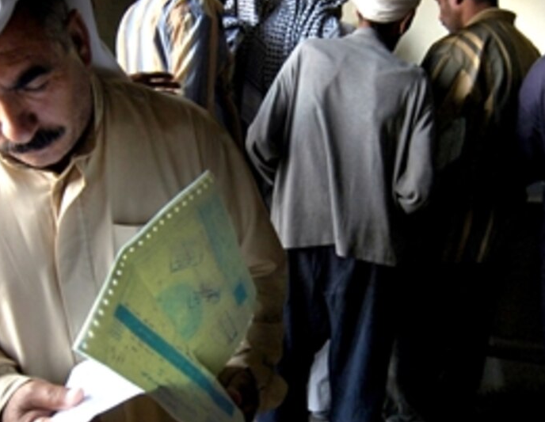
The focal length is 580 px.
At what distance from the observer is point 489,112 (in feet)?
6.50

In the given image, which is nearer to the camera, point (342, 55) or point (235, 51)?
point (342, 55)

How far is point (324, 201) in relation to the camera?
1.83m

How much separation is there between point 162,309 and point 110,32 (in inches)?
174

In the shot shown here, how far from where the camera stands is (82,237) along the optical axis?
32.3 inches

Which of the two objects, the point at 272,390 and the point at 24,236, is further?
the point at 272,390

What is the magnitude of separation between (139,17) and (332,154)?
35.9 inches

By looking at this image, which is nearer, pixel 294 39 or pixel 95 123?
pixel 95 123

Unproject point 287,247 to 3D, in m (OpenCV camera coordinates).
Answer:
(0.05, 0.12, 1.88)

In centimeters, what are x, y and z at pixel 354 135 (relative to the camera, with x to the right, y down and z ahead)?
(25, -23, 177)

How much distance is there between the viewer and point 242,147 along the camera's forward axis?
248 cm

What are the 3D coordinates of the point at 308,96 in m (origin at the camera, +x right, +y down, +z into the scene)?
(0.11, -0.34, 1.76)

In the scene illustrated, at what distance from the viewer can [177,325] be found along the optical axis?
68cm

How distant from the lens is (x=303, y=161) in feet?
5.97

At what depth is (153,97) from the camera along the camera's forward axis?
933 mm

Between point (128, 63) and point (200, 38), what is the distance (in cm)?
37

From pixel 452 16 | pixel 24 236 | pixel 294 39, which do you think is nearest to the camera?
pixel 24 236

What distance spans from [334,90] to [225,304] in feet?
3.69

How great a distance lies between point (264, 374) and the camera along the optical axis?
3.17 ft

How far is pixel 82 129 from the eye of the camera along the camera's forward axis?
2.70ft

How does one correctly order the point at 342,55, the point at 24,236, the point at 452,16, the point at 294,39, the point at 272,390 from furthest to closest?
the point at 294,39 > the point at 452,16 > the point at 342,55 > the point at 272,390 > the point at 24,236

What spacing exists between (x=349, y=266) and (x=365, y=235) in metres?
0.11

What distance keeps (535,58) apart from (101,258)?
6.01 ft
